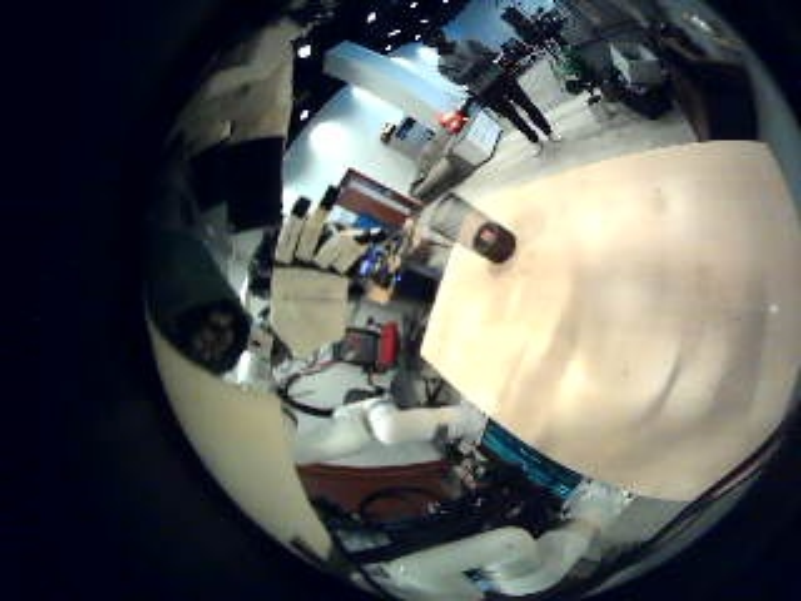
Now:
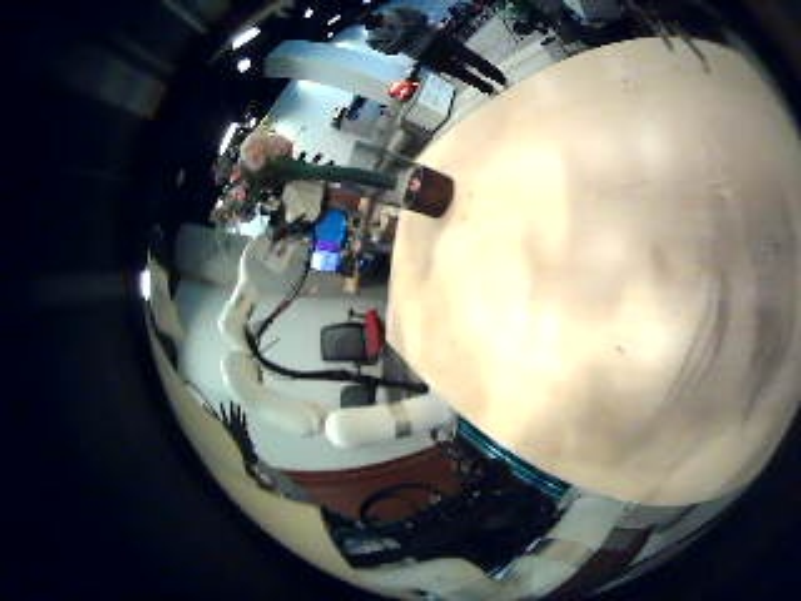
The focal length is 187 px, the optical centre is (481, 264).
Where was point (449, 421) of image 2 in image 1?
[475, 432]
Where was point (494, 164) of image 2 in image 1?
[553, 235]
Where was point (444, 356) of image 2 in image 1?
[489, 375]
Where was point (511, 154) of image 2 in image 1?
[568, 232]
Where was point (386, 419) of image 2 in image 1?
[427, 422]
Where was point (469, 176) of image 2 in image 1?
[529, 237]
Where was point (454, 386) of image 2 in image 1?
[494, 400]
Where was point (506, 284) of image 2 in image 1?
[554, 326]
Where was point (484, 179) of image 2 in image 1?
[544, 245]
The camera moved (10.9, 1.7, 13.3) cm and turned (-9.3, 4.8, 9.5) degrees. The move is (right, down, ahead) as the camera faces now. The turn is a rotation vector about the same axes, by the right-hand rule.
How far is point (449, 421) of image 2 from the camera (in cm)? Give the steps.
Match in image 1: (475, 432)
Lens distortion: too large to triangulate
Estimated depth ≈ 40.8 cm
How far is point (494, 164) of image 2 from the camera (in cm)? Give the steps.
Match in image 1: (553, 235)
Lens distortion: too large to triangulate
Estimated depth ≈ 35.2 cm
